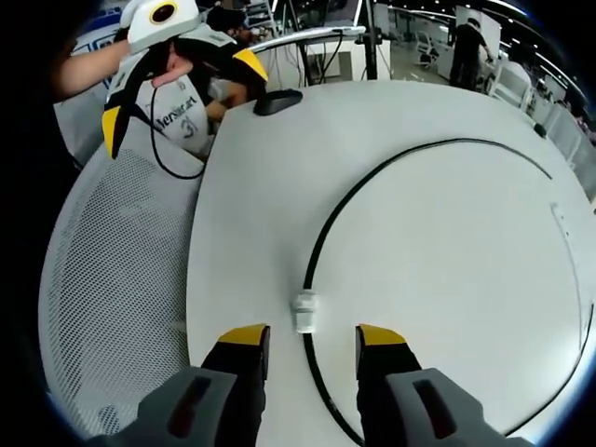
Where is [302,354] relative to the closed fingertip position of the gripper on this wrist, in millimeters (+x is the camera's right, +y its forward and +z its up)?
(-7, 1, -29)

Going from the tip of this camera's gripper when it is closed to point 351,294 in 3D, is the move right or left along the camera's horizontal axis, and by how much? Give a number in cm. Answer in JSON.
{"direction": "right", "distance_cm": 3.1}

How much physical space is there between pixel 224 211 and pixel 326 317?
15.4 centimetres

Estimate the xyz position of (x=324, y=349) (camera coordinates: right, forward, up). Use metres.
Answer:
(0.014, 0.126, -0.086)

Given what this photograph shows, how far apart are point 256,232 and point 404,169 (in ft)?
0.575

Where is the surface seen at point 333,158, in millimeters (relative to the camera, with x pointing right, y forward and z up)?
(33, 221, 86)

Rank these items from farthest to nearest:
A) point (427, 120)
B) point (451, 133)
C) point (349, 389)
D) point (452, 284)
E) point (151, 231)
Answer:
point (427, 120) → point (451, 133) → point (151, 231) → point (452, 284) → point (349, 389)

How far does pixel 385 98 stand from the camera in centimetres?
29.6

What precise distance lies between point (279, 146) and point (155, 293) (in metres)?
0.245

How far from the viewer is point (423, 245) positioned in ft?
0.497

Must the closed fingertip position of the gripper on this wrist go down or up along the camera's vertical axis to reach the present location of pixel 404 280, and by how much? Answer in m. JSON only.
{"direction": "up", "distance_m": 0.022}

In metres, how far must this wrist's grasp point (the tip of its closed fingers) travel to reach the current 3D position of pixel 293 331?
0.022

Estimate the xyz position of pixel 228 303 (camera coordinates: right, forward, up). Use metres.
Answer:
(-0.067, 0.155, -0.062)

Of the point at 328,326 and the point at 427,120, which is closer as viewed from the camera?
the point at 328,326

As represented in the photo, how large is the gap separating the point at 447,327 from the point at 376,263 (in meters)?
0.084

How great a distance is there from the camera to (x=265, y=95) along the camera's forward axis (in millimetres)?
312

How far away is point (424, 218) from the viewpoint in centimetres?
16.4

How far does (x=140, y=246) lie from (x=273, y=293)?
0.565 ft

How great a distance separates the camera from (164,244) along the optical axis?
0.655 feet

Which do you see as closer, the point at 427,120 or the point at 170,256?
the point at 170,256

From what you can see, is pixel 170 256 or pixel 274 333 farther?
pixel 170 256

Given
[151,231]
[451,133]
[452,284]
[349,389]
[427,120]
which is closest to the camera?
[349,389]

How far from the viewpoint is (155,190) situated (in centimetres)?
20.3

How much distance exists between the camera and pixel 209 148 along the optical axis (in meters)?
0.628

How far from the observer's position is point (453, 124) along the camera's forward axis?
0.237 meters

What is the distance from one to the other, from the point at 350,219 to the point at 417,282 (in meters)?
0.082

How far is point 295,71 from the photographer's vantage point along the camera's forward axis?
1134 mm
